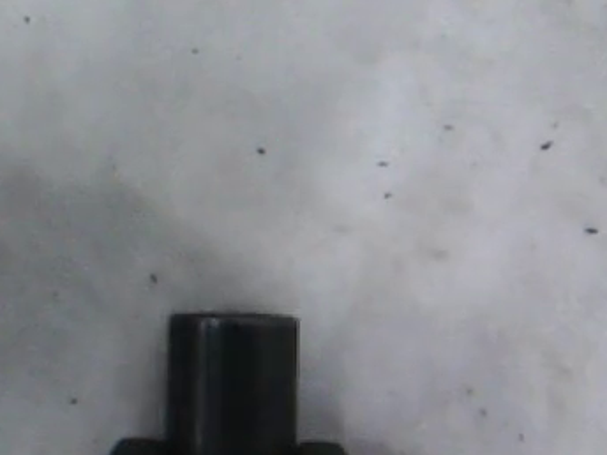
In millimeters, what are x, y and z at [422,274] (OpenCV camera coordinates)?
(17, 7, 129)

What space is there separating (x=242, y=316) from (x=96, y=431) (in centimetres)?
3.0

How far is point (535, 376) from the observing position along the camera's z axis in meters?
0.130

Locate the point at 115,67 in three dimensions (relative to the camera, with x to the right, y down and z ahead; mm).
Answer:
(-27, -23, 126)

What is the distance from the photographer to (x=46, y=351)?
122mm

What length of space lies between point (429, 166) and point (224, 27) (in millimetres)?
36

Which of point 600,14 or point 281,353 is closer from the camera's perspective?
point 281,353

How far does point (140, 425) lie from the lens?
0.403 ft

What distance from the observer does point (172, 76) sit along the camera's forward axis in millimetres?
127

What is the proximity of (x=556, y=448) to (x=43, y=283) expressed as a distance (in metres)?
0.078

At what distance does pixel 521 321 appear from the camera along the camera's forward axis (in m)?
0.131

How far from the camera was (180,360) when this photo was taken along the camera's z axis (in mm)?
110

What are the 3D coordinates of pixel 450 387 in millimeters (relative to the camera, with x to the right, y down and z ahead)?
(21, 23, 129)

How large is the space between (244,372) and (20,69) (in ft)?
0.182

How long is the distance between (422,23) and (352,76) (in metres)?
0.013

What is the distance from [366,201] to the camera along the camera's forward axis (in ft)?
0.423

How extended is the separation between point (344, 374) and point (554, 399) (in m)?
0.031

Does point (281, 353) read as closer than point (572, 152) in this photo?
Yes

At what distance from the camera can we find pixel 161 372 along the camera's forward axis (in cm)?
12.4

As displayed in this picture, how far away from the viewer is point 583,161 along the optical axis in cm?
13.3
